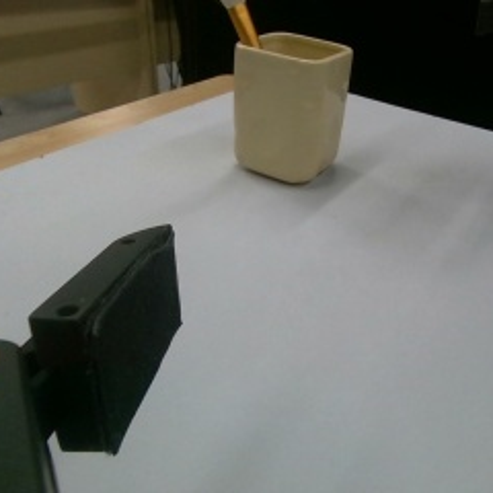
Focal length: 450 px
Give an estimate of the overall length of the cup.
=> 13.4 cm
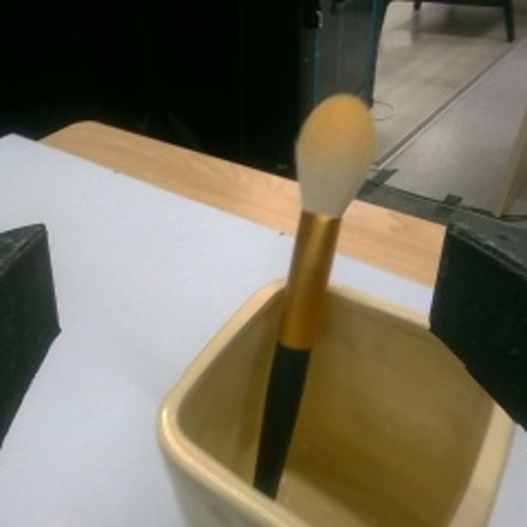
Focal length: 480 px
Give an estimate of the overall length of the gold ferrule.
=> 4.5 cm
